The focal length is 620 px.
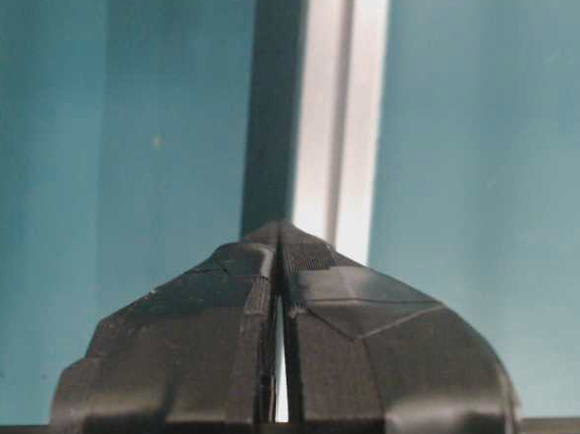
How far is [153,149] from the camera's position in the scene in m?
0.299

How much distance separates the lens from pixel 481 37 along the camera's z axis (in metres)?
0.275

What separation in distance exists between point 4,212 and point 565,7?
26.5 centimetres

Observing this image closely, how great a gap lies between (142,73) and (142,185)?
0.174ft

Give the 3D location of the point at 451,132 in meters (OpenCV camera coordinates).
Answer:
(0.076, -0.039, 0.292)

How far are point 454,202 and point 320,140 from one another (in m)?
0.076

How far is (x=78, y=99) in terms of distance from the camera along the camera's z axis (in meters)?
0.281

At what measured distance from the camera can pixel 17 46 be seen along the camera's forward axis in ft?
0.894

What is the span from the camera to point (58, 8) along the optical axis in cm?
27.1

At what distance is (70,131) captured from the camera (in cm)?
28.3

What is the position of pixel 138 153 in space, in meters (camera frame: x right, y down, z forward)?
(-0.072, -0.031, 0.298)

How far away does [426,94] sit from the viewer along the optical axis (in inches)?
11.38

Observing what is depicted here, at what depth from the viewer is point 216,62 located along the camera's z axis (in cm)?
29.4

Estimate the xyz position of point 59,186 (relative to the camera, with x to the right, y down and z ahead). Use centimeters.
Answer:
(-10.7, -1.4, 28.8)

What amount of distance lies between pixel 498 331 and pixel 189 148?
0.172 metres

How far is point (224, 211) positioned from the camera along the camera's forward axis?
0.991 feet

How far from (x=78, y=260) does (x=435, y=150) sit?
17.6 centimetres

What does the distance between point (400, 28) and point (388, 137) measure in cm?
4.9
